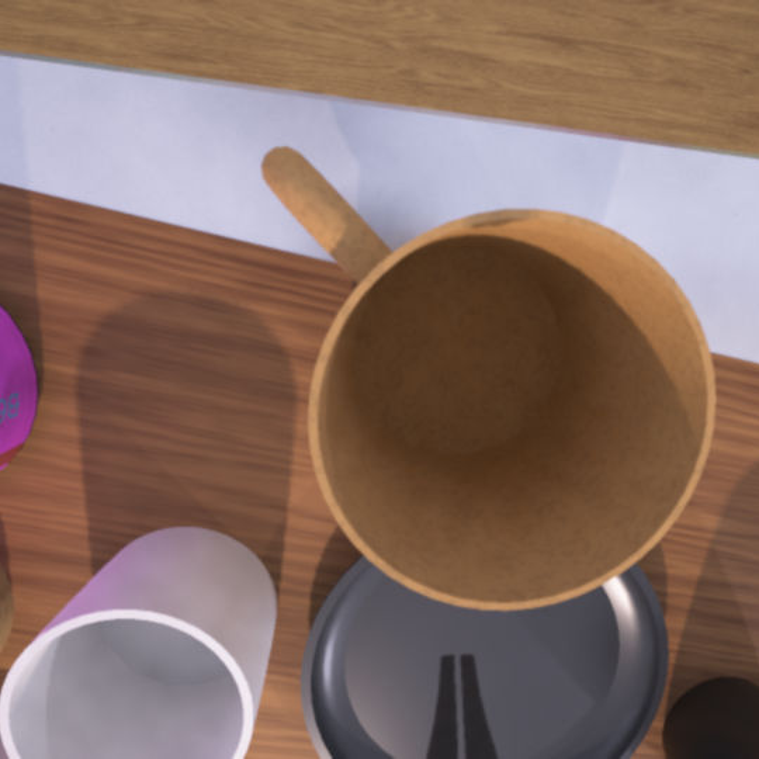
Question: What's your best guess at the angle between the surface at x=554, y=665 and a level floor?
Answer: 0 degrees

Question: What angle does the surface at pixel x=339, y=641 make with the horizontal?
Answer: 21 degrees

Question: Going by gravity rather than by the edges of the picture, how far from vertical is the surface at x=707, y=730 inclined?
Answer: 10 degrees

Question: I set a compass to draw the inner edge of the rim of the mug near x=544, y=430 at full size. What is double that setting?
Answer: 0.077 m

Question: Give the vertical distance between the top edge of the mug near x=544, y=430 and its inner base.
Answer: 0.085 m

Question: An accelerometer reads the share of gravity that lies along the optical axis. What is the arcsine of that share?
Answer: 79 degrees

